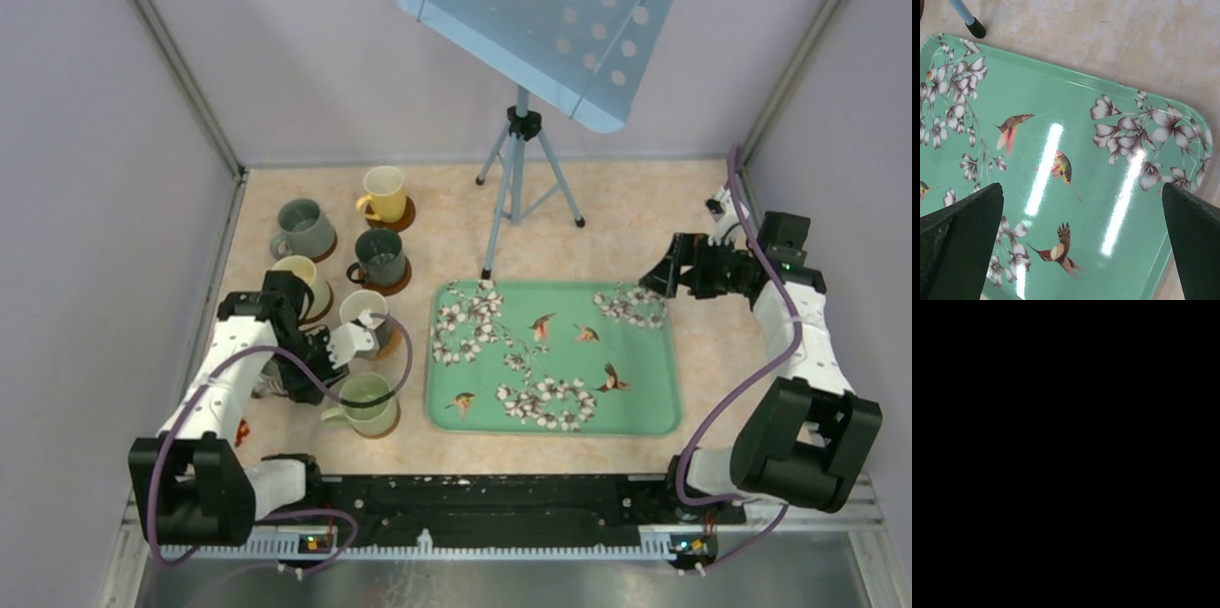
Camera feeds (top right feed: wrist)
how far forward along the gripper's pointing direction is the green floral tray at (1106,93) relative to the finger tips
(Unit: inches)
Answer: 6 inches ahead.
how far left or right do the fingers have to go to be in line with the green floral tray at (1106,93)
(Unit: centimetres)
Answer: It's 2 centimetres to the right.
